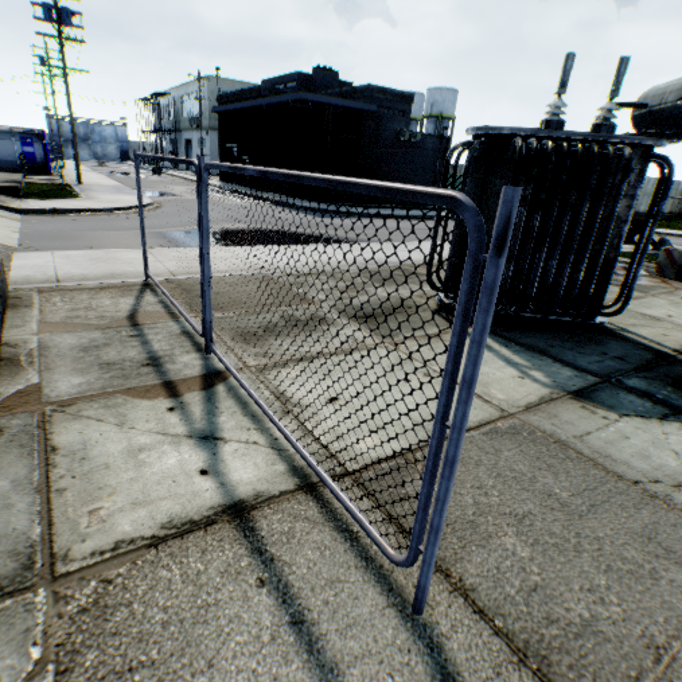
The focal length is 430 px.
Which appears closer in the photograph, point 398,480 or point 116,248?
point 398,480

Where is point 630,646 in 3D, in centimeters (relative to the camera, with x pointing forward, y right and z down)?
(232, 154, 164)

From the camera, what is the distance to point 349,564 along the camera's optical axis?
8.61 feet

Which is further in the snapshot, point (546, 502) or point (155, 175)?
point (155, 175)

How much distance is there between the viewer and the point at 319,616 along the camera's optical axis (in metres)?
2.30

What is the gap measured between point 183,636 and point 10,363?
389cm

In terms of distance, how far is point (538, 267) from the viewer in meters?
6.53

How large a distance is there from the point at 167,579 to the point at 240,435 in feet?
4.72

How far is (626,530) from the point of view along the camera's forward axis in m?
3.11

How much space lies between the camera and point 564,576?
106 inches

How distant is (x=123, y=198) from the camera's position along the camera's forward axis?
2041cm

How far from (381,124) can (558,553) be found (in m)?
30.5

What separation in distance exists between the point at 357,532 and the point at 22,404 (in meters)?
3.28

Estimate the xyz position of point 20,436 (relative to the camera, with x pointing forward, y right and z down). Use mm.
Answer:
(3459, -2624, 784)

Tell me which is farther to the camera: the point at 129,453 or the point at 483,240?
the point at 129,453

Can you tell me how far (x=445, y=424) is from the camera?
199 centimetres

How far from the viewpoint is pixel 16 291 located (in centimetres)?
676

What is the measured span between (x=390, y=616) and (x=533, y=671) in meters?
0.73

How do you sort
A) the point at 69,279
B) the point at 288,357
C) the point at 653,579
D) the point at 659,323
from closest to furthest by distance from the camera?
the point at 653,579, the point at 288,357, the point at 69,279, the point at 659,323

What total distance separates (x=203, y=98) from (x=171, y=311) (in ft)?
151

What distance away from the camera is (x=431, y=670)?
2.10 meters

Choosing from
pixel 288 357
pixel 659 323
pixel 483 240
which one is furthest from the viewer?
pixel 659 323

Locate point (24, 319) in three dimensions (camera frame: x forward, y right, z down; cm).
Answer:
(573, -428, -29)
